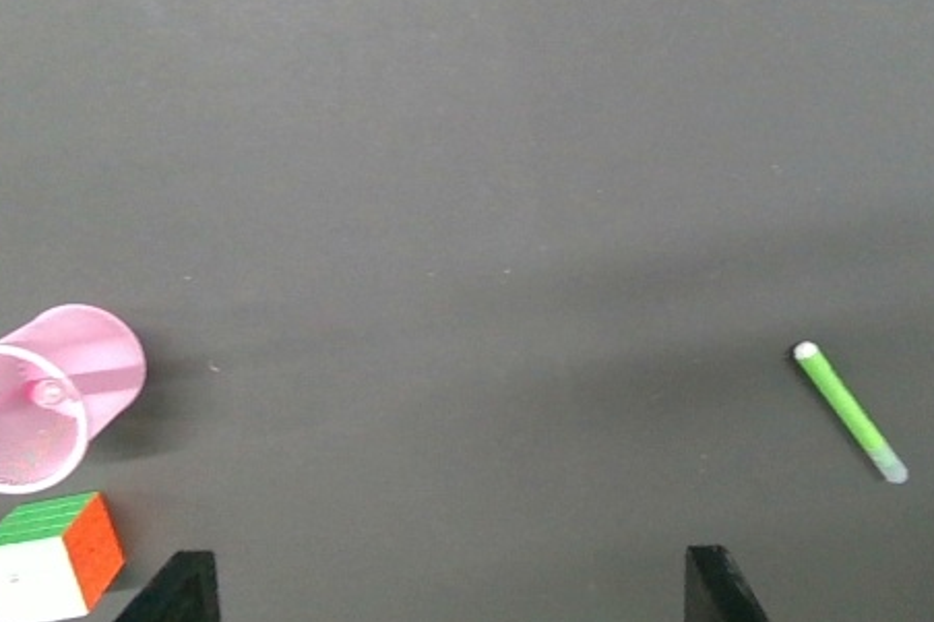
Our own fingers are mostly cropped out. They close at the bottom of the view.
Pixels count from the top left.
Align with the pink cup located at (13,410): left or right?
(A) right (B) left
B
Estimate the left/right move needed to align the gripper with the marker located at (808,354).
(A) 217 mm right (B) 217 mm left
A
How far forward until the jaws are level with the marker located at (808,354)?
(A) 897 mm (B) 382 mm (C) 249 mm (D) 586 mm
B
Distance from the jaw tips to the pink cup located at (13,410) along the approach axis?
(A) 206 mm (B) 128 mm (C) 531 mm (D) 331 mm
D
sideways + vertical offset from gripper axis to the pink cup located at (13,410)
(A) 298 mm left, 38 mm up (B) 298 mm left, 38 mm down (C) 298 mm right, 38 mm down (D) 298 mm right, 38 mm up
B
